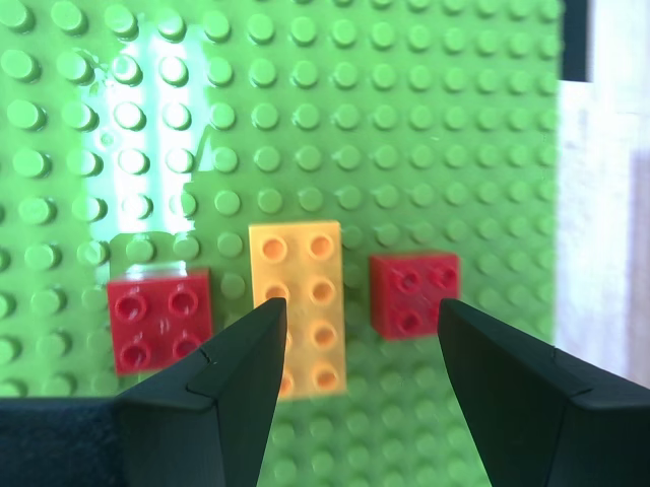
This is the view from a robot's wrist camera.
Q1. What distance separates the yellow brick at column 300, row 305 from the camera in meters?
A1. 0.146 metres.

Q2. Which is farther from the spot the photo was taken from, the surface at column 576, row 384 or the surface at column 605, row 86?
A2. The surface at column 605, row 86.

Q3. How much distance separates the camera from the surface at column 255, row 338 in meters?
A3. 0.077 metres.

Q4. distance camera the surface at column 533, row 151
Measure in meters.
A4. 0.186 metres.

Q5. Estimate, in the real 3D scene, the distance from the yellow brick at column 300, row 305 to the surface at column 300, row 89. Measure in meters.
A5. 0.085 metres.

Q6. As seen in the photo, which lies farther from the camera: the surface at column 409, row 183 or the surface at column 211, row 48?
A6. The surface at column 409, row 183.

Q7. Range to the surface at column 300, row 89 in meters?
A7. 0.159 metres.

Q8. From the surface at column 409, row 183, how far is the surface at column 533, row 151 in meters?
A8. 0.064 metres.

